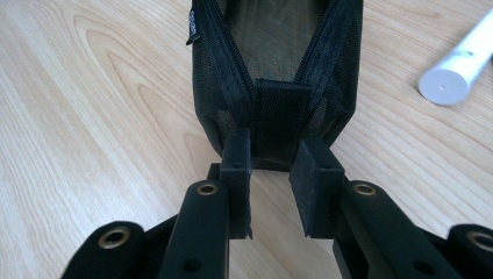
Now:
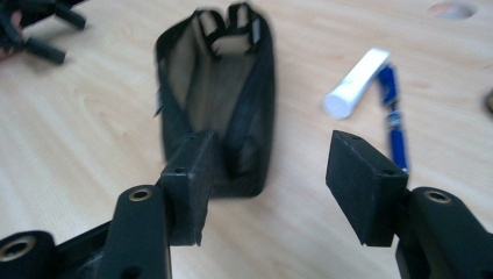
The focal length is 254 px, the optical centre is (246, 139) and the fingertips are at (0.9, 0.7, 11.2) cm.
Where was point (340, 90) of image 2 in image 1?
[455, 63]
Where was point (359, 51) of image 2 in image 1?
[468, 9]
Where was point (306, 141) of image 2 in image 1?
[391, 129]
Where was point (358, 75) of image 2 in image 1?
[480, 46]
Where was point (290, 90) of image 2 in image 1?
[368, 52]
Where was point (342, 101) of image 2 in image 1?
[461, 81]
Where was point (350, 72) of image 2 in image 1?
[465, 39]
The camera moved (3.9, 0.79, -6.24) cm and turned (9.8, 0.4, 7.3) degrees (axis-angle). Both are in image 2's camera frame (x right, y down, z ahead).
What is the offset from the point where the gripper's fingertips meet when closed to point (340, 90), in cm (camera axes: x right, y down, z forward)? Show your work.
Match in image 1: (455, 63)
Lens distortion: small
Without the rotation = (455, 63) rotated by (-9.8, -0.4, -7.3) degrees = (435, 84)
Parallax in x = 435 − 340 = 95 px
Pixels from centre = 435 − 246 = 189 px
Depth = (focal length × move right − pixels from centre × move ahead) / parallax = (254 × 3.9 − 189 × (-6.24)) / 95 = (990.6 − (-1179.36)) / 95 = 2169.96 / 95 = 22.8 cm
Right of the camera = (x − centre x) × depth / focal length = (340 − 246) × 22.8 / 254 = 8.4 cm
Down from the camera = (y − centre y) × depth / focal length = (90 − 139) × 22.8 / 254 = -4.4 cm
Offset = (right, down, depth) − fingertips = (8.4, -4.4, 22.8) − (0.9, 0.7, 11.2) = (7.5, -5.1, 11.6) cm
Between the fingers? no
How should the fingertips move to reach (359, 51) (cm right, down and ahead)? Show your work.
Match in image 1: (468, 9)
Lens distortion: small
Without the rotation = (468, 9) rotated by (-9.8, -0.4, -7.3) degrees = (434, 36)
Parallax in x = 434 − 359 = 75 px
Pixels from centre = 434 − 246 = 188 px
Depth = (focal length × move right − pixels from centre × move ahead) / parallax = (254 × 3.9 − 188 × (-6.24)) / 75 = (990.6 − (-1173.12)) / 75 = 2163.72 / 75 = 28.8 cm
Right of the camera ≈ 13.0 cm
Down from the camera ≈ -10.0 cm
Offset = (right, down, depth) − fingertips = (13.0, -10.0, 28.8) − (0.9, 0.7, 11.2) = (12.1, -10.7, 17.6) cm
Between the fingers? no
